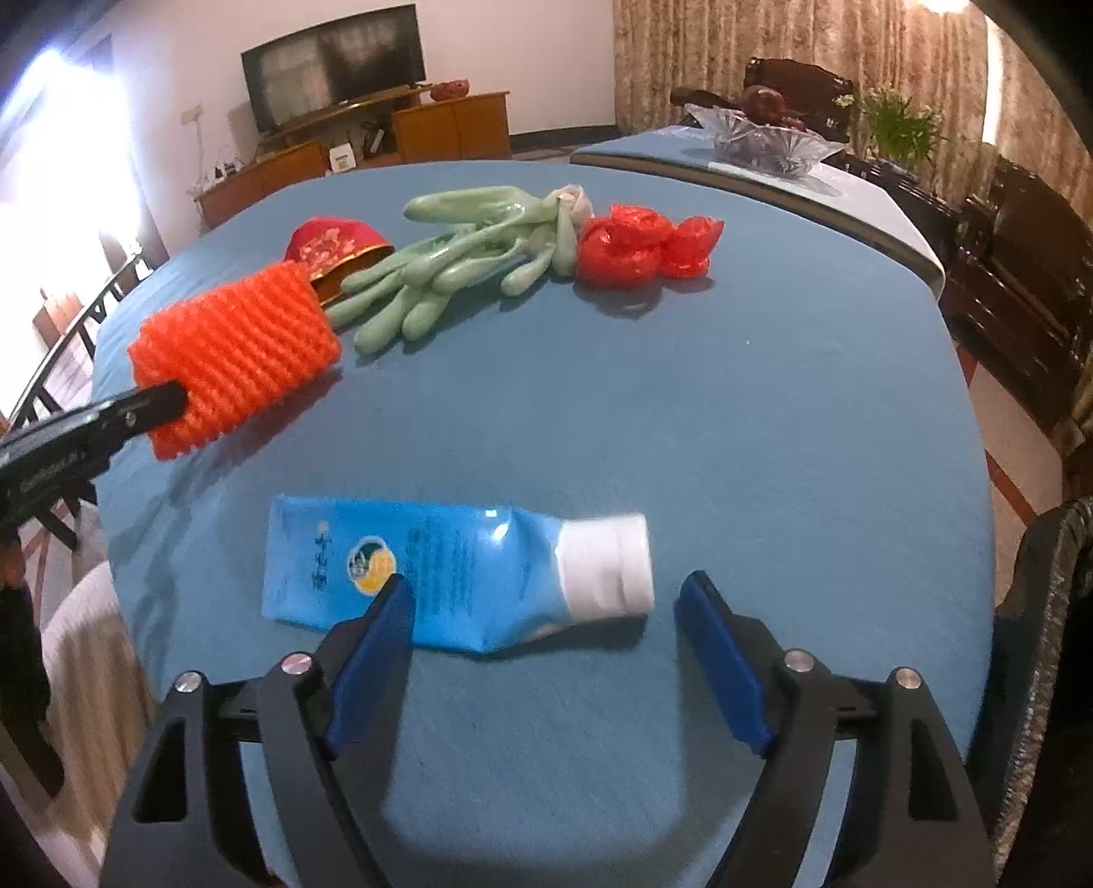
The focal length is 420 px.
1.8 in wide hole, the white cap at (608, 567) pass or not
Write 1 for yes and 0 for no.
1
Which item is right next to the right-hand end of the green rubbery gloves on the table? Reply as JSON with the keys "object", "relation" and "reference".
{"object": "shiny red plastic bundle", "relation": "next to", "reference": "green rubbery gloves"}
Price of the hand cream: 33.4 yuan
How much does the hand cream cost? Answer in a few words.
33.4 yuan
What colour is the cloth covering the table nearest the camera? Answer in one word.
Blue
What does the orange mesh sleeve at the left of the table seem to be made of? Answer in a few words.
Soft plastic foam netting
